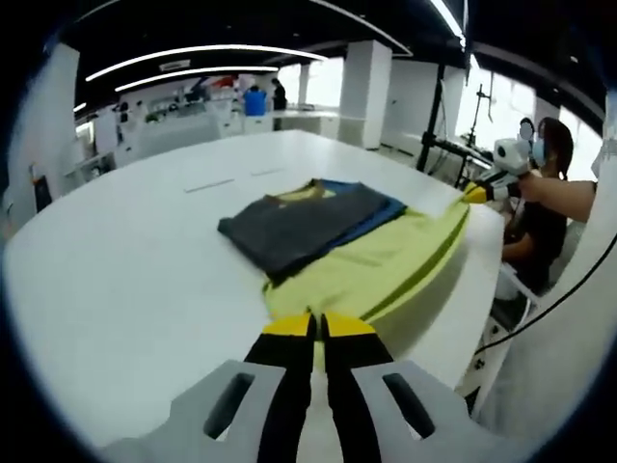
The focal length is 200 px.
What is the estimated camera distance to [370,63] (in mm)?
2928

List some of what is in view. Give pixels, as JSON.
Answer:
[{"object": "garment", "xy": [376, 260]}, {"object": "table", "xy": [125, 280]}]

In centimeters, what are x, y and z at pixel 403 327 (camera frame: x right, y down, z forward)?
(9.8, 11.2, 19.6)

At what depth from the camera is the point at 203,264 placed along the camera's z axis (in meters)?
0.247

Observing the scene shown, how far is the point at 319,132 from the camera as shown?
286.4cm

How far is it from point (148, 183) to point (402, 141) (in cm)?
494.4

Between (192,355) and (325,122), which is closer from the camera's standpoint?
(192,355)

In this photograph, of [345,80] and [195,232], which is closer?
[195,232]

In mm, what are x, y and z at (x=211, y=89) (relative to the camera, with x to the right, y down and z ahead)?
(-3113, -4120, 4460)

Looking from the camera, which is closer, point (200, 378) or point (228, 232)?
point (200, 378)

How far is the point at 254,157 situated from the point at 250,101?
2.237m

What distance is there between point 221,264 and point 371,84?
4.294m

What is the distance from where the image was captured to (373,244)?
308mm

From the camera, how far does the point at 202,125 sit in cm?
87.0

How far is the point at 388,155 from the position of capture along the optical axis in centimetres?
395.1

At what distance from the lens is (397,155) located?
4063 millimetres

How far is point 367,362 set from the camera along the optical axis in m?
0.063

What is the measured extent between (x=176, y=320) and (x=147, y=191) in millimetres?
430
